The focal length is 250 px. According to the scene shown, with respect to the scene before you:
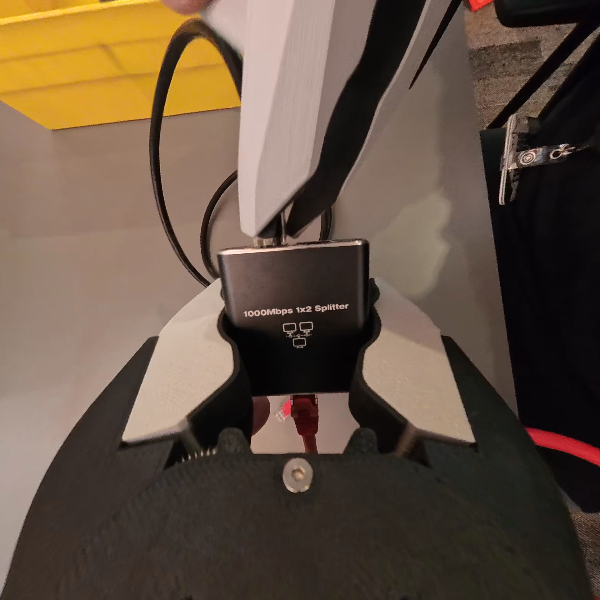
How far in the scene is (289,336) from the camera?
0.091 m

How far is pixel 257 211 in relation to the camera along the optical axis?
7.0 cm

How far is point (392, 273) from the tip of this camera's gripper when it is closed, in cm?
13.2

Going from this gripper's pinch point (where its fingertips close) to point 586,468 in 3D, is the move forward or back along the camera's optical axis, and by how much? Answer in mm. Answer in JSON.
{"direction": "forward", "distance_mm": 88}

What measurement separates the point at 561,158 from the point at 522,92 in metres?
0.596

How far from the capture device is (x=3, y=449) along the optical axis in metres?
0.252

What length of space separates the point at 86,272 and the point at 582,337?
45.4 cm

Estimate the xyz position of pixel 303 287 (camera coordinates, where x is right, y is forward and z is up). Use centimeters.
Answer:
(0.1, 8.6, 0.4)

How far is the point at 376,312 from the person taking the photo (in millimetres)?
99

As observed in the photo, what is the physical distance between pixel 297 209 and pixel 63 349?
0.304 metres

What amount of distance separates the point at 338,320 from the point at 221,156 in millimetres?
254

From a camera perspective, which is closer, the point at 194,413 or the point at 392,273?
the point at 194,413

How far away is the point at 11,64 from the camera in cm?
20.3

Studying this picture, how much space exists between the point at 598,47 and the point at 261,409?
48.4cm

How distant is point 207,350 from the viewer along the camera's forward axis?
3.21 inches

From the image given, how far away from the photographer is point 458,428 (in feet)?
0.198

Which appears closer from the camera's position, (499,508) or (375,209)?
(499,508)

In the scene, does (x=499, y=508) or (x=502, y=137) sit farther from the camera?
(x=502, y=137)

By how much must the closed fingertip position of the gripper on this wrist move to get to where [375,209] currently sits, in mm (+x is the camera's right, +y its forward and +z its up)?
(73, 104, 78)

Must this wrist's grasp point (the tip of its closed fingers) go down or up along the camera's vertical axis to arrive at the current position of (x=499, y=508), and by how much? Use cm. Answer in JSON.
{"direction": "down", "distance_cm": 5.0}

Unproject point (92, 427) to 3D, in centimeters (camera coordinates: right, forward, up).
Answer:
(-5.0, 6.1, -3.1)

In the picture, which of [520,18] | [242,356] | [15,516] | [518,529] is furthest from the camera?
[15,516]

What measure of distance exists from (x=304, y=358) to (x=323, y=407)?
0.529ft

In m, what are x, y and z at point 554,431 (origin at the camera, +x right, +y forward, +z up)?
(0.237, 0.234, -0.122)

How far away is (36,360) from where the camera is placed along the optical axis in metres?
0.258

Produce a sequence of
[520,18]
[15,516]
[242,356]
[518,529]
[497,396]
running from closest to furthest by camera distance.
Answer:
[518,529], [497,396], [242,356], [520,18], [15,516]

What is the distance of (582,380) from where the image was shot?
207mm
